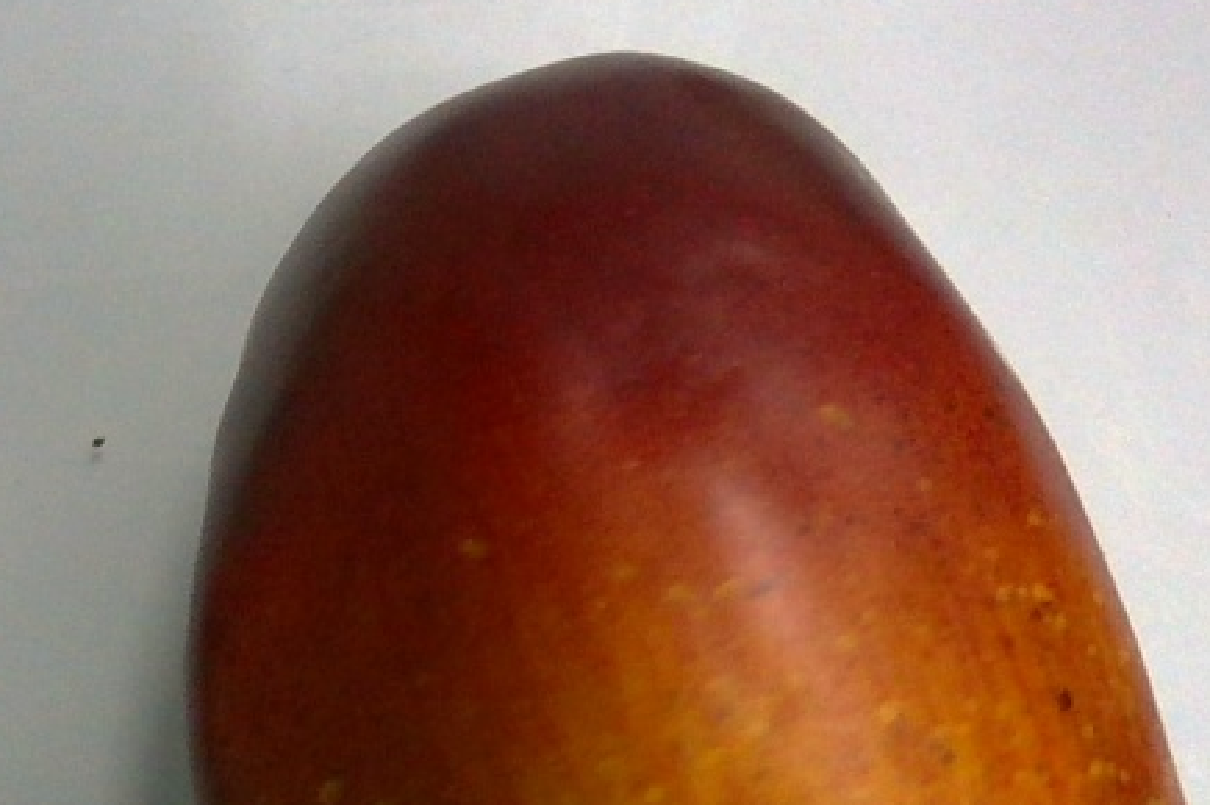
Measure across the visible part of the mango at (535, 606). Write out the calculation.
Physical span: about 5.7 cm
Edges: (195, 606), (1119, 606)
Span in the image = 1119 - 195 = 924 px
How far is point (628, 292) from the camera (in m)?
0.07
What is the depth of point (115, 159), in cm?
12.5
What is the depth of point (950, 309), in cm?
7.2
